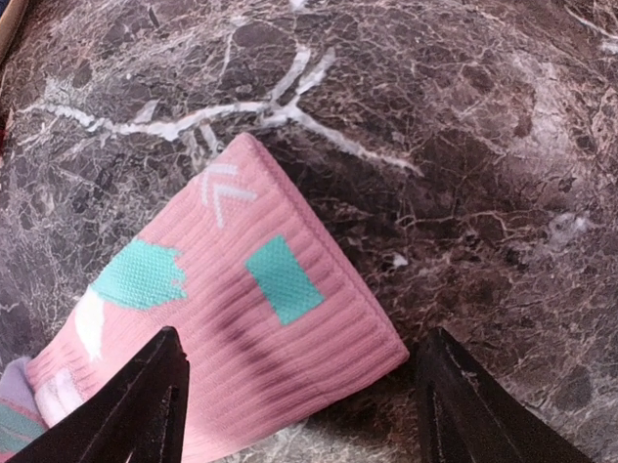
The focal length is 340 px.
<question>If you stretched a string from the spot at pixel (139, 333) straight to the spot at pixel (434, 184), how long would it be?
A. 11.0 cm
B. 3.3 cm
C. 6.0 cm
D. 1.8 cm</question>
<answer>A.</answer>
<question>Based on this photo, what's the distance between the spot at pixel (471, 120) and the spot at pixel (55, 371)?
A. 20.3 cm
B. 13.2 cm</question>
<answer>A.</answer>
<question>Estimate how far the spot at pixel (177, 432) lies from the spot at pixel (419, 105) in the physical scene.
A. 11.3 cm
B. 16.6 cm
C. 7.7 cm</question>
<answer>A.</answer>
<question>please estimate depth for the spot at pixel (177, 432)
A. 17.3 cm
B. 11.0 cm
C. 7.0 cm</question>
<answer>C.</answer>
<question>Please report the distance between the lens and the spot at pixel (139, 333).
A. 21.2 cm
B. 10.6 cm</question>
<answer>B.</answer>
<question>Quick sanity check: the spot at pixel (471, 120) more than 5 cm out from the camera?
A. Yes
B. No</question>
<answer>A.</answer>
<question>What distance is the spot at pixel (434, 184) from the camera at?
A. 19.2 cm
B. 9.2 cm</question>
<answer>B.</answer>
